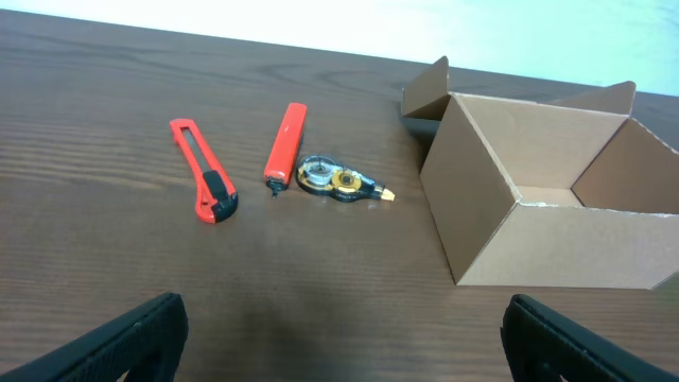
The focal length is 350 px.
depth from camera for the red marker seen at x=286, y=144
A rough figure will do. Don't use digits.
thirty-two centimetres
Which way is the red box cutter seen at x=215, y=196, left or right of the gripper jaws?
left
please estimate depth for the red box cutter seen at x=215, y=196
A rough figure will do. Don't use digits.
twenty-nine centimetres
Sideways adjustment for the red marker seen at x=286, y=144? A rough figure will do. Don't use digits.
five centimetres to the left
